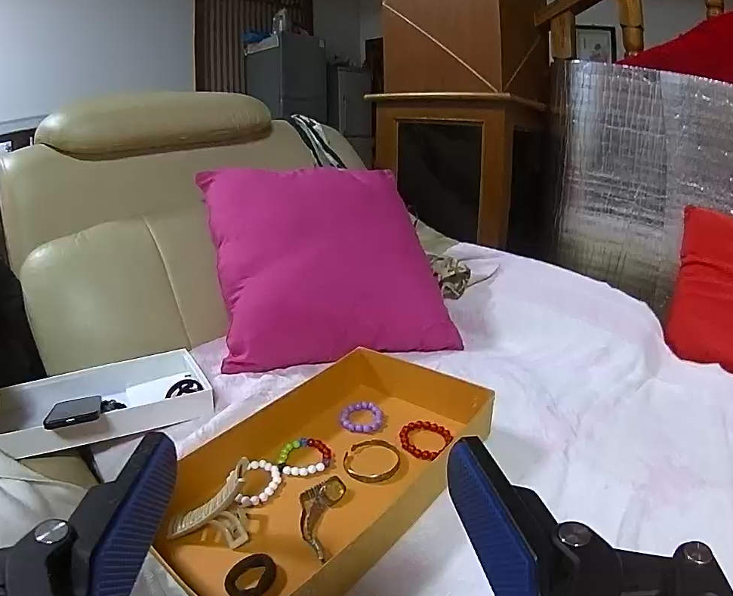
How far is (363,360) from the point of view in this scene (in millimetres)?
611

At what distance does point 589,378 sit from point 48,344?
34.04 inches

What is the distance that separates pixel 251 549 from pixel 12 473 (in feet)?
0.975

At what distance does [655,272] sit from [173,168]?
1.190 meters

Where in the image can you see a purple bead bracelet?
(361,415)

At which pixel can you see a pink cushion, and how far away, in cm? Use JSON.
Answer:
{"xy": [324, 267], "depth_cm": 70.4}

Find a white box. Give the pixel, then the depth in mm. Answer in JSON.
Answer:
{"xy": [150, 380], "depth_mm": 634}

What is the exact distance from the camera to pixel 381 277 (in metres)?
0.743

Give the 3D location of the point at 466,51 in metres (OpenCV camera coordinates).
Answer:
(0.270, -0.625, 1.048)

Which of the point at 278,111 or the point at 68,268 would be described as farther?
the point at 278,111

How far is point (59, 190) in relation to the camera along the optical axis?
69.4 cm

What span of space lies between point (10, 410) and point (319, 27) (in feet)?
18.552

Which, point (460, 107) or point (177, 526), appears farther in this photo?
point (460, 107)

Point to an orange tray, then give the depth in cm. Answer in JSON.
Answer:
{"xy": [422, 372], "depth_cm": 56.0}

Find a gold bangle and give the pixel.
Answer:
(374, 461)

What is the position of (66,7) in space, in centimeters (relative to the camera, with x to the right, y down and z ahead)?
(-254.7, -265.1, 286.1)

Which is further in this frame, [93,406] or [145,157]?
[145,157]

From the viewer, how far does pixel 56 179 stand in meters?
0.695

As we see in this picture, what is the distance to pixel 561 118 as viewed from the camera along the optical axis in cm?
111.8

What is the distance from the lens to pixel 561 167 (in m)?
1.169

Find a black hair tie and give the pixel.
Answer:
(254, 578)

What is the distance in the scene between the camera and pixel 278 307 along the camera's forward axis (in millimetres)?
668

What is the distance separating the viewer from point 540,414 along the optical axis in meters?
0.566
